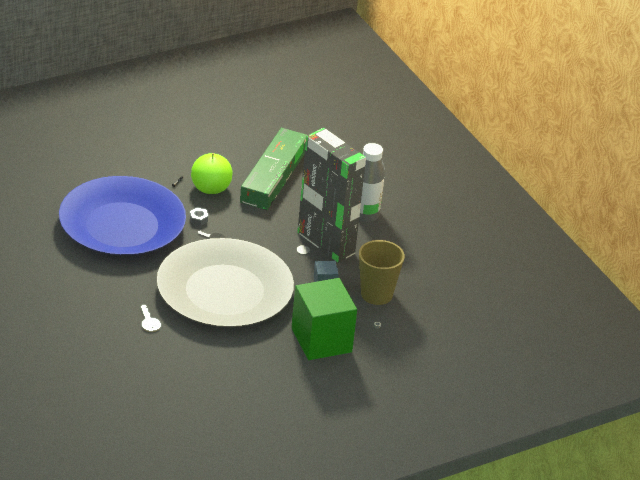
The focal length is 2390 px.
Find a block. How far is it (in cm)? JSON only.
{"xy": [325, 270], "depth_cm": 364.1}
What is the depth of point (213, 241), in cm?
369.4
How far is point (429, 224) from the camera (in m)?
3.80
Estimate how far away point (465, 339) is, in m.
3.59
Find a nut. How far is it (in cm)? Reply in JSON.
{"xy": [198, 216], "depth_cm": 376.9}
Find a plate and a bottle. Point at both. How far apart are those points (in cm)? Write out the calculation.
Plate: pixel (225, 282), depth ≈ 364.3 cm
Bottle: pixel (372, 183), depth ≈ 374.7 cm
Gap in the image plane ≈ 27.3 cm
Depth gap = 374.7 − 364.3 = 10.4 cm
Total distance = √(gap in the image plane² + depth gap²) = √(27.3² + 10.4²) = 29.2 cm
